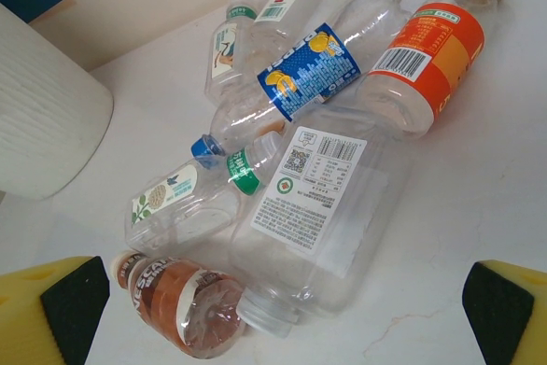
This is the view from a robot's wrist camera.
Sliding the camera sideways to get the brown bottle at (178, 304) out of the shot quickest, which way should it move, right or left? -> right
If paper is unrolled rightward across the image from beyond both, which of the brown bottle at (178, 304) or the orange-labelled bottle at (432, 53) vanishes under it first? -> the brown bottle
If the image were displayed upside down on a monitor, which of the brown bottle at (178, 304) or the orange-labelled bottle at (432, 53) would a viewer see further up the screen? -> the brown bottle
